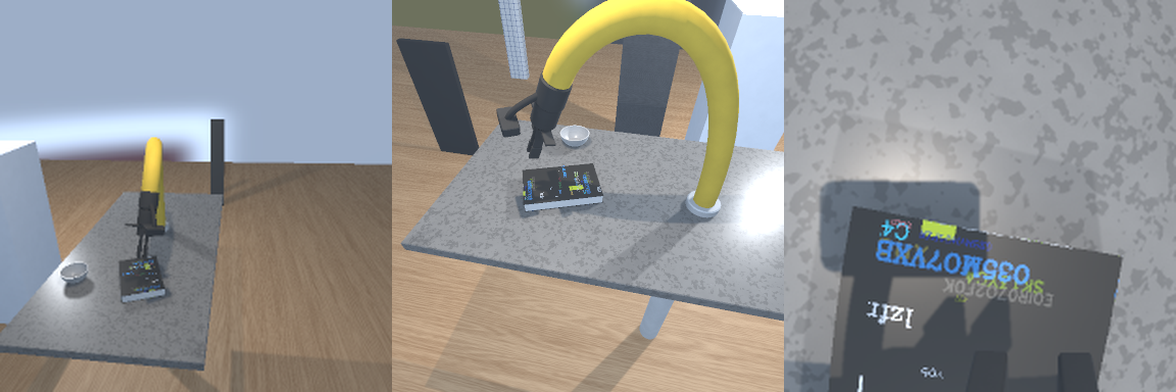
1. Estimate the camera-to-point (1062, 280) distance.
0.224 meters
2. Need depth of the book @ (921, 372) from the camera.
0.209 meters
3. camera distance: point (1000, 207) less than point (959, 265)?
no
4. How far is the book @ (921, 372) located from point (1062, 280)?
0.088 meters
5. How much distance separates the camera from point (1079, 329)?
0.225 meters
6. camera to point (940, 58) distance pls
0.246 meters
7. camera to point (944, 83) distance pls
0.246 meters
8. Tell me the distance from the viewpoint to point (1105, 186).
0.260 meters
